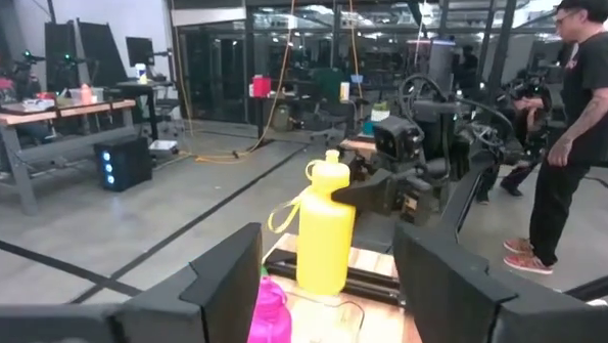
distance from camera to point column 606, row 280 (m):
0.55
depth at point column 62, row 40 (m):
3.55
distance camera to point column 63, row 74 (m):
3.32
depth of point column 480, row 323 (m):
0.06
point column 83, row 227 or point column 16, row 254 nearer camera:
point column 16, row 254
